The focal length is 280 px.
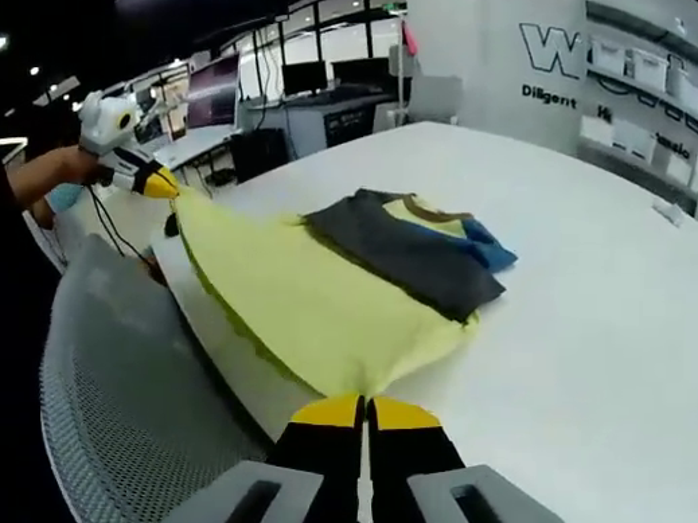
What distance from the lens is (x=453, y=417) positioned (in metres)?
0.209

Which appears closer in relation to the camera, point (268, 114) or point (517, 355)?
point (517, 355)

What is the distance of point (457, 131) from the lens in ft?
3.350

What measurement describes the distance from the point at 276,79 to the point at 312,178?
5.227 m

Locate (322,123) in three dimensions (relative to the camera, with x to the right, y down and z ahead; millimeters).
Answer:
(-227, -1143, 2139)

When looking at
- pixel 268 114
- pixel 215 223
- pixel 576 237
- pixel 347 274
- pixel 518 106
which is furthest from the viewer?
pixel 268 114

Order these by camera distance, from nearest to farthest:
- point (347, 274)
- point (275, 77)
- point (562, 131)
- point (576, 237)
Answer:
1. point (347, 274)
2. point (576, 237)
3. point (562, 131)
4. point (275, 77)

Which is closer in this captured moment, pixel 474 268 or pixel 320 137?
pixel 474 268

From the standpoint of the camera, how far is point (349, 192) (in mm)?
576

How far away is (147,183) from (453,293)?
1.333ft

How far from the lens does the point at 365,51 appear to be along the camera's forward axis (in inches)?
124.01

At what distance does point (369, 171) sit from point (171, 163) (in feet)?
1.664

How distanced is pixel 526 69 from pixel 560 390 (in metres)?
2.768

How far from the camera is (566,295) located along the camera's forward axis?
29.5 centimetres

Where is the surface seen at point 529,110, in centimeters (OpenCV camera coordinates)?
(163.2, -138.8, 193.8)

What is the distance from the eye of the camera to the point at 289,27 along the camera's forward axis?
367.4cm

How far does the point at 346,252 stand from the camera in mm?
394

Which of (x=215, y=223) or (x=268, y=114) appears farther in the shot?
(x=268, y=114)

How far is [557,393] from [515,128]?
2729mm

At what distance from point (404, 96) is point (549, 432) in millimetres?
2856

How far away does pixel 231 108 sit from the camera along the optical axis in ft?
2.164

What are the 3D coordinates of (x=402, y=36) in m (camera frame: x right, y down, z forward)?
(0.488, -2.126, 2.024)

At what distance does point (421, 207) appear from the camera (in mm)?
441
